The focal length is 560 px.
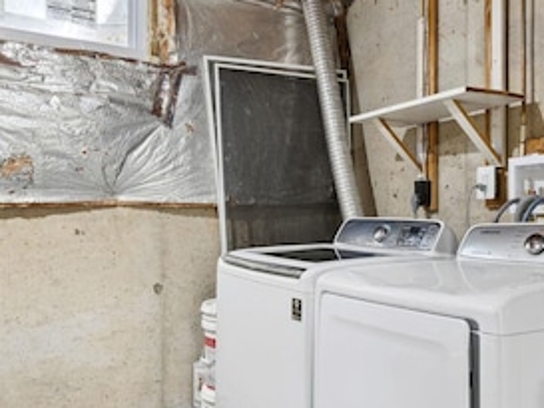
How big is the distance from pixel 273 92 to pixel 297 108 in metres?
0.15

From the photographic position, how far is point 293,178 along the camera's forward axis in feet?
9.28

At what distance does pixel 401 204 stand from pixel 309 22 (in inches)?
41.0

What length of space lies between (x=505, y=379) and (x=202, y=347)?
6.52 ft

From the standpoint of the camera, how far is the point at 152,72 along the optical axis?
2.72 meters

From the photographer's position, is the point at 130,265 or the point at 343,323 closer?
the point at 343,323

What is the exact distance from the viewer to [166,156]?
8.91 feet

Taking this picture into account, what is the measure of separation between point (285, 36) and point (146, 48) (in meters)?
0.73

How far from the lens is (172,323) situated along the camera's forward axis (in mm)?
2717

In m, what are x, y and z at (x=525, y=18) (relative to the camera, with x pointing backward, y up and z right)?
(-1.95, 0.68, 0.93)

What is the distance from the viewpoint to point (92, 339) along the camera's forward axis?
2598 millimetres

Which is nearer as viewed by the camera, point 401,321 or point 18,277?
point 401,321

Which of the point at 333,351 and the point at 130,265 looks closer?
the point at 333,351

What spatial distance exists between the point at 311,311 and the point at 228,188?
1247 mm

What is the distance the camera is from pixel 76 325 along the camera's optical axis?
258 cm

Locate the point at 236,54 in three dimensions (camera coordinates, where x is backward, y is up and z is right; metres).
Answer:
(-2.87, 0.76, -0.17)

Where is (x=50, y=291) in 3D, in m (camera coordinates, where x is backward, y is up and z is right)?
(-2.54, -0.38, -0.94)

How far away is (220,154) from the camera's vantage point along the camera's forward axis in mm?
2697

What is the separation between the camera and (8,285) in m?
2.48

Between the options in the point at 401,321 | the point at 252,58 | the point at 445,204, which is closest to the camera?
the point at 401,321

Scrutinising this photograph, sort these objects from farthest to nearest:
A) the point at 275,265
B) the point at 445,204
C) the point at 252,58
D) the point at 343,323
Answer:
the point at 252,58 > the point at 445,204 > the point at 275,265 > the point at 343,323

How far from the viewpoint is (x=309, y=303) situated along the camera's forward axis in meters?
1.55

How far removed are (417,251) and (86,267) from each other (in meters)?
1.50
